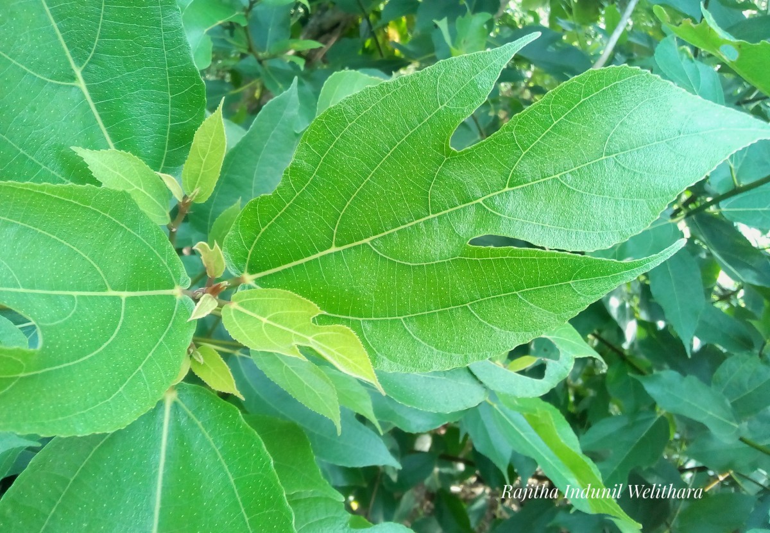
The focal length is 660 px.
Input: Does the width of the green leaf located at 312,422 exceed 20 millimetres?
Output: Yes.
